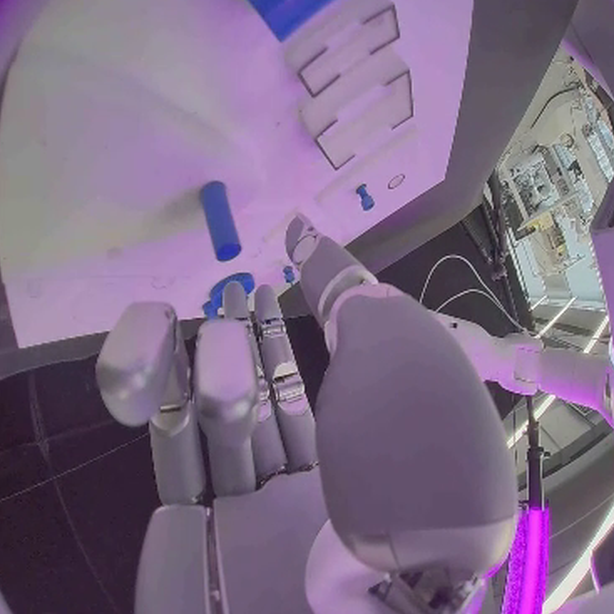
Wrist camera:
Say which is nearer to the lens: the spot at x=470, y=307 or the spot at x=158, y=256.
(A) the spot at x=470, y=307
(B) the spot at x=158, y=256
B
Tell me how far into the scene the spot at x=382, y=231 sits, measured from the camera.
(A) 581 mm
(B) 388 mm
(C) 259 mm
(D) 870 mm
B
Let me know the depth of the spot at x=479, y=183.
(A) 116 mm
(B) 367 mm
(C) 206 mm
(D) 655 mm
B
The spot at x=424, y=265 closer than 280 mm to the lens?
(A) No
(B) Yes
A
distance from the spot at x=424, y=265 to the spot at x=158, y=256?
(A) 1980 mm
(B) 725 mm
(C) 1199 mm
B
So how far away from us is the spot at x=225, y=199 in this picture?
(A) 206 mm
(B) 318 mm
(C) 134 mm
(D) 87 mm
C
Measure the spot at x=382, y=231 to the spot at x=240, y=124, straight line.
(A) 324 mm
(B) 1318 mm
(C) 826 mm
(D) 517 mm
A
